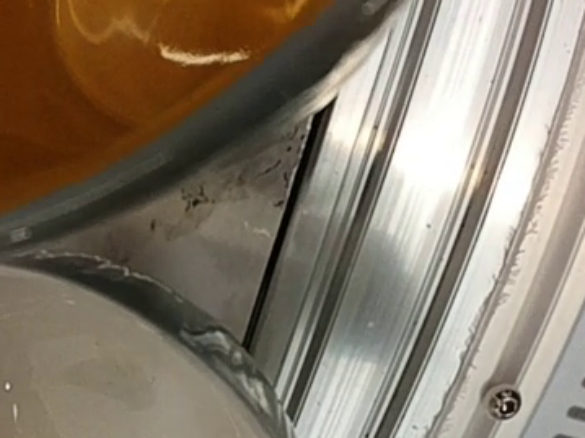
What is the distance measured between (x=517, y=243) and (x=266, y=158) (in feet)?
0.234

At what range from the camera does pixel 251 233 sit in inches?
5.70

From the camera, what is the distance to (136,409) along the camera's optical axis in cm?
14.5

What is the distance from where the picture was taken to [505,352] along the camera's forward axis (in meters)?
0.148

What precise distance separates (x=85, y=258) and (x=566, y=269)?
13.6 cm

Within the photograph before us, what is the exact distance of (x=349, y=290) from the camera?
0.147 meters

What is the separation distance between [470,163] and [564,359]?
0.066 meters

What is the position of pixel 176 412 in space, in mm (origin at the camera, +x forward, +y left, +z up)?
(144, 32, -54)

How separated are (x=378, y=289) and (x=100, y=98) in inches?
3.48

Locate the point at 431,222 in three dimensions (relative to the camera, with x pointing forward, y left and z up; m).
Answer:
(0.143, -0.037, -0.001)

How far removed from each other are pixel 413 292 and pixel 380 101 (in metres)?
0.051

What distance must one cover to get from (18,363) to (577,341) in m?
0.159

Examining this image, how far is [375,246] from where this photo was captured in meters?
0.144

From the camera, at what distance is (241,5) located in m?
0.128

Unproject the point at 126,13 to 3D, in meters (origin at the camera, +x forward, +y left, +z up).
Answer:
(0.129, 0.041, 0.053)

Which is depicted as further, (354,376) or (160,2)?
(354,376)

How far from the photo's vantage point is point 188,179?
14.3 cm

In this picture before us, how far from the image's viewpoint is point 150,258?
0.147 metres

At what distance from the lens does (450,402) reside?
0.494 ft
